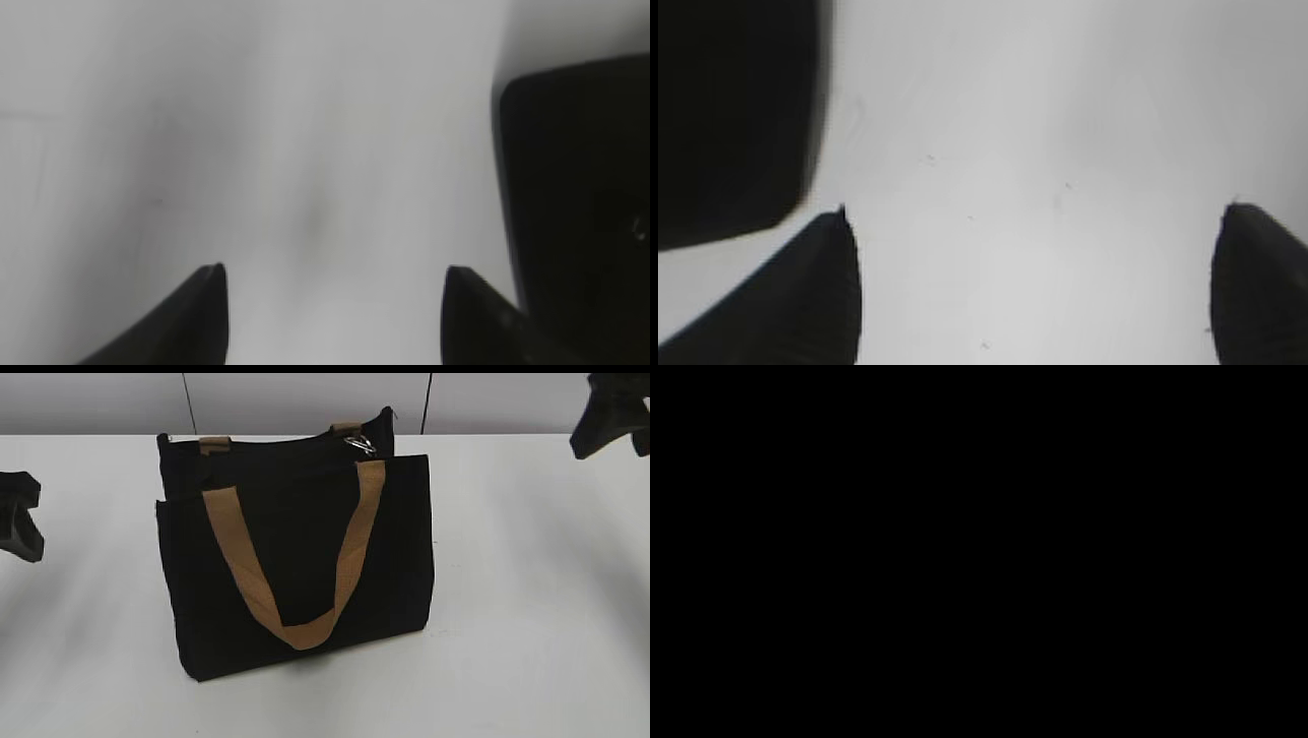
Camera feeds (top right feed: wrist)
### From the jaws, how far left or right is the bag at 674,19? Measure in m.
Left: 0.111 m

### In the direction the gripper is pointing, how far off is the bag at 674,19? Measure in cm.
13.1 cm

